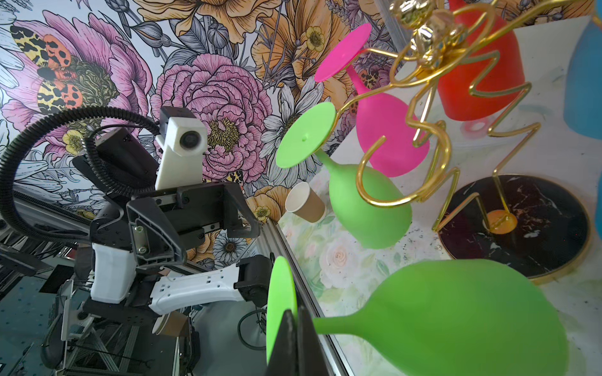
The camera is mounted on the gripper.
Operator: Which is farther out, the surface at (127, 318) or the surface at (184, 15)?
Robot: The surface at (184, 15)
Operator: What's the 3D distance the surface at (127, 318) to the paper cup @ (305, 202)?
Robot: Approximately 42.9 cm
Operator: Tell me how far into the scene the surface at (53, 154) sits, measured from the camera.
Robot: Approximately 51.3 cm
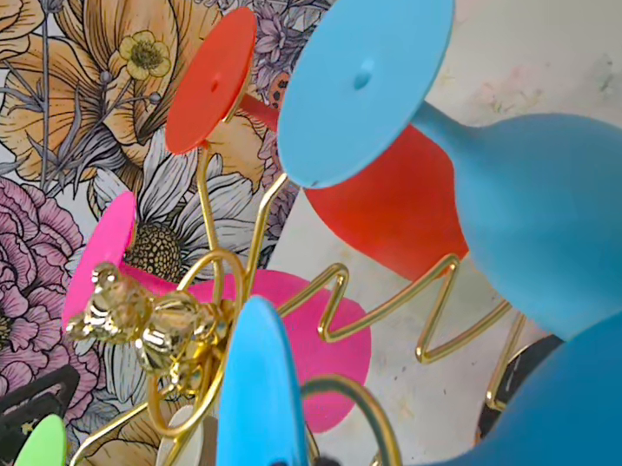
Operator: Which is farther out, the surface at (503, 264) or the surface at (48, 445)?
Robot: The surface at (48, 445)
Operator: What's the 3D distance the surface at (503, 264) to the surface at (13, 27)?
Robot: Approximately 63.0 cm
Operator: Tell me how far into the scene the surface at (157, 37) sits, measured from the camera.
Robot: Approximately 72.2 cm
